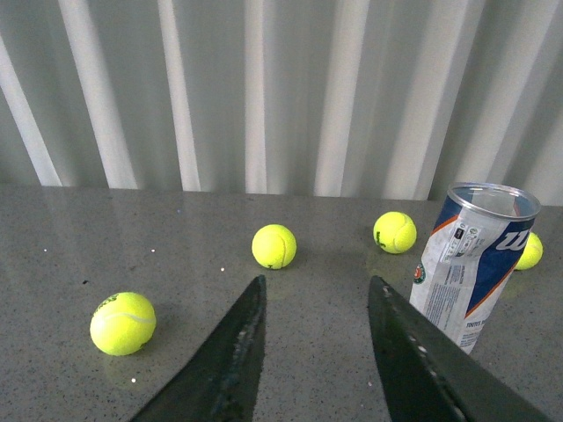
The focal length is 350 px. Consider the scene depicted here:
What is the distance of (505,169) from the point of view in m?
0.71

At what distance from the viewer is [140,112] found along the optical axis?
680 mm

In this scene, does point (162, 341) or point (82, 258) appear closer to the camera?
point (162, 341)

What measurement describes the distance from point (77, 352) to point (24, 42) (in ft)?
1.77

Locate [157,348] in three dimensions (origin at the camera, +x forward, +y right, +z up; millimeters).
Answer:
(399, -141, -152)

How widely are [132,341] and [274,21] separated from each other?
1.685ft

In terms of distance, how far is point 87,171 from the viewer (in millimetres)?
757

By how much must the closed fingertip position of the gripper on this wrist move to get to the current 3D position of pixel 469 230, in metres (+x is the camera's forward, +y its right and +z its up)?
(0.205, 0.156, 0.009)

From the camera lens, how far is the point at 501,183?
0.74 m

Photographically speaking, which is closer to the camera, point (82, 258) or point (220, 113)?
point (82, 258)

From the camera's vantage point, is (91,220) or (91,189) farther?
(91,189)

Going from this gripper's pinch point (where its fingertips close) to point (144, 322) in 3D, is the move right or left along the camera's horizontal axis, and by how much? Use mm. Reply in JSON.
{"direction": "left", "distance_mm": 157}

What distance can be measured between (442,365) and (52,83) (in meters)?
0.79

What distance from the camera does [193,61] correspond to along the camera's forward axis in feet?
1.98

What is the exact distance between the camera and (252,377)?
8.0 cm

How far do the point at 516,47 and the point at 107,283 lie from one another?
75.0cm

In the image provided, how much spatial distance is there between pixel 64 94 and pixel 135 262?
38.1 cm

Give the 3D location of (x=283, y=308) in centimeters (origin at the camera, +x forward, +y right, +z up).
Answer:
(46.8, 0.3, -12.2)

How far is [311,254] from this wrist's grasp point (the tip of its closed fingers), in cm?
47.5

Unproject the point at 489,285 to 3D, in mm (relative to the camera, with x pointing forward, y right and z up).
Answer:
(334, 200, -66)

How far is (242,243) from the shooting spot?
0.59 metres

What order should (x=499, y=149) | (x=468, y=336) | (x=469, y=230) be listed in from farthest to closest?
1. (x=499, y=149)
2. (x=468, y=336)
3. (x=469, y=230)

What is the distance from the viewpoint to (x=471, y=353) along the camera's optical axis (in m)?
0.42

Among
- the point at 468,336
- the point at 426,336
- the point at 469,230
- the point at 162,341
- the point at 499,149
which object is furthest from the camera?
the point at 499,149

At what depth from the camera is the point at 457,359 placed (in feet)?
0.22

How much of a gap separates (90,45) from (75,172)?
0.28 m

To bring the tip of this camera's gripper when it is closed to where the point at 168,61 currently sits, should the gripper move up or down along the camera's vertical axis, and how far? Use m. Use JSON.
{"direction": "up", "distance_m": 0.286}
